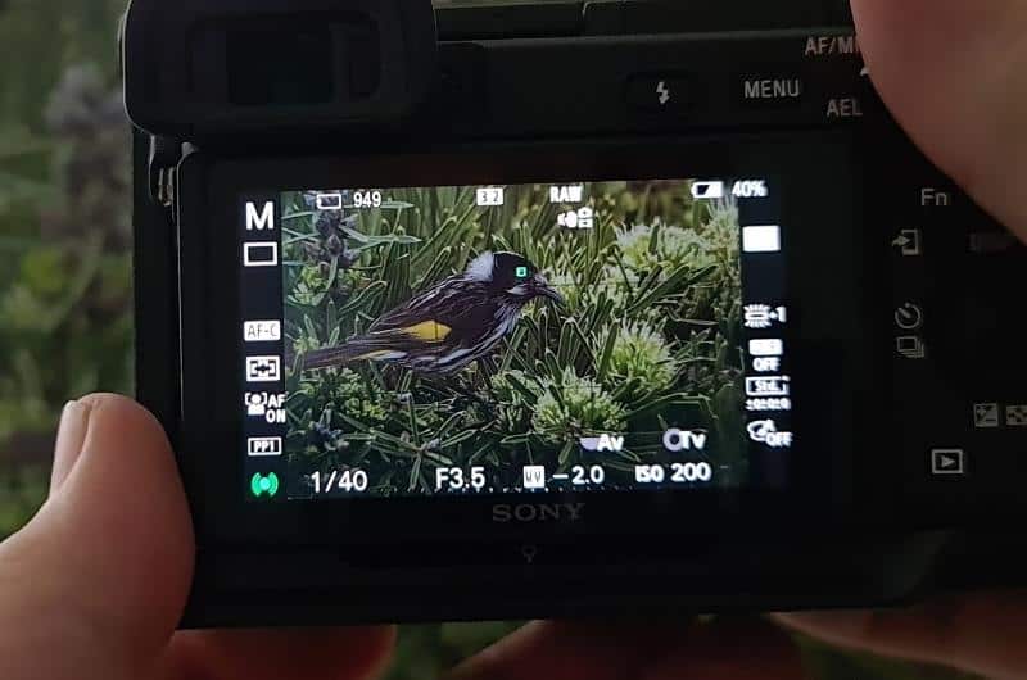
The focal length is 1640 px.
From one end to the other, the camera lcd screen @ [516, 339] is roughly 7 centimeters.
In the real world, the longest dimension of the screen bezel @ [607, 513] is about 8 centimeters.
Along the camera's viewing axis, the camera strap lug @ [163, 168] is 21 centimeters out.
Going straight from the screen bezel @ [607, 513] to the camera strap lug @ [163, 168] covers 7 centimeters.
